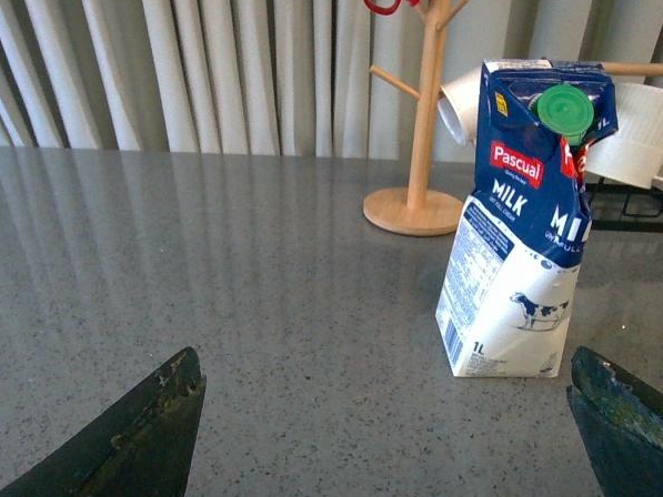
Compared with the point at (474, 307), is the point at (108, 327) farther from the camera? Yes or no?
yes

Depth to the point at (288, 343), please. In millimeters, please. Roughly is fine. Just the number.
324

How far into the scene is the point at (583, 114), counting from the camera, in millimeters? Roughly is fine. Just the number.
218

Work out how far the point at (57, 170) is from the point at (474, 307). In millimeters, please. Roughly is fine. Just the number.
624

